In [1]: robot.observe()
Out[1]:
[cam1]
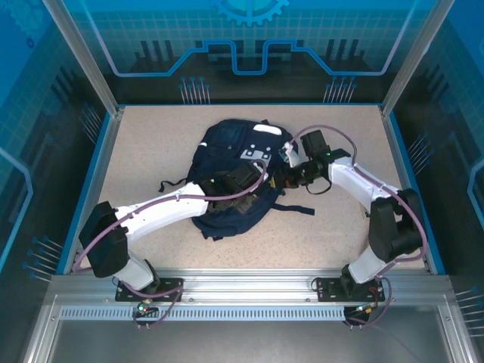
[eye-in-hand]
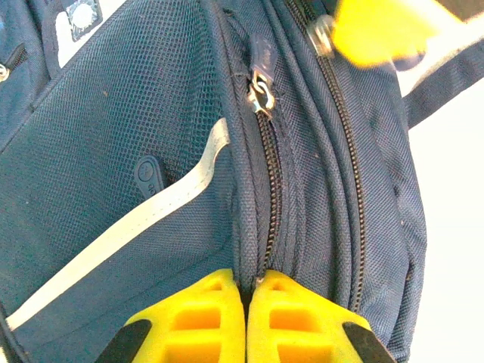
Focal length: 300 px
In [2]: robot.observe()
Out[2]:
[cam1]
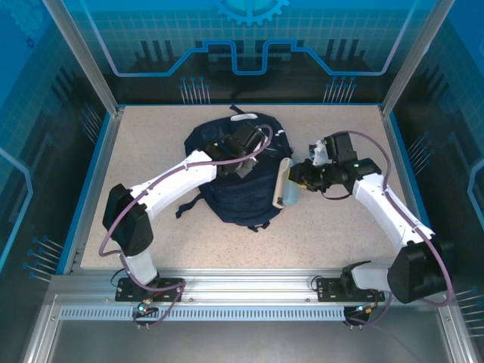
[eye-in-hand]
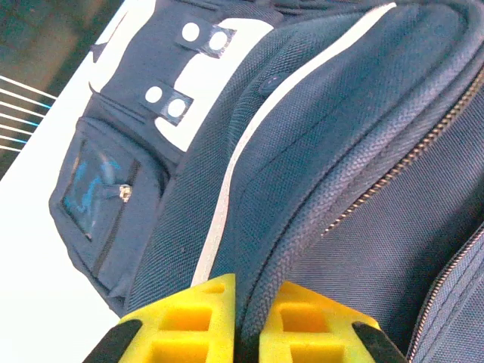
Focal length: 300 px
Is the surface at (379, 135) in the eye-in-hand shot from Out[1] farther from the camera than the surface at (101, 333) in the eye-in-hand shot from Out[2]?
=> no
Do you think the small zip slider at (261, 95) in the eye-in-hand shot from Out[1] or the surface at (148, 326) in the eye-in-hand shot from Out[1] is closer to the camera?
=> surface at (148, 326) in the eye-in-hand shot from Out[1]
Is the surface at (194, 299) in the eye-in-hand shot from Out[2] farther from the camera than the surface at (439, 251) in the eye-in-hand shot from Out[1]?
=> no
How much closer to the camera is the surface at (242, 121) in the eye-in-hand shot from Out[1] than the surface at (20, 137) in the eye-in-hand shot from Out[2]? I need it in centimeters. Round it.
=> 38
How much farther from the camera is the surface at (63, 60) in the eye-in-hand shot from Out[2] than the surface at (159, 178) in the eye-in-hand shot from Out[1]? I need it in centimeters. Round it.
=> 31
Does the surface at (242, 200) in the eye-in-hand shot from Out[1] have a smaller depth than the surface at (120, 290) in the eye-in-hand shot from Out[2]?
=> yes
